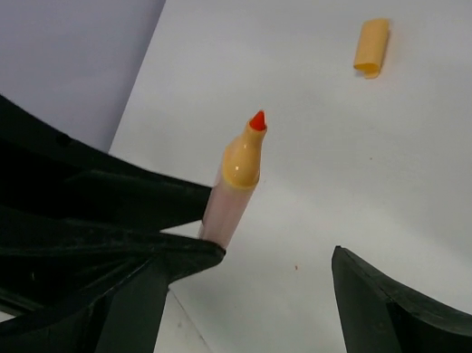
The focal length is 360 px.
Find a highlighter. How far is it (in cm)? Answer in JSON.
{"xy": [235, 186], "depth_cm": 13.6}
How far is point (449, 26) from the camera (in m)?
0.268
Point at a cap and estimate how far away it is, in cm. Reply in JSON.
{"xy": [371, 45], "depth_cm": 29.3}
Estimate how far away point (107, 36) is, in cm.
61.3
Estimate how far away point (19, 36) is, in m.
0.549
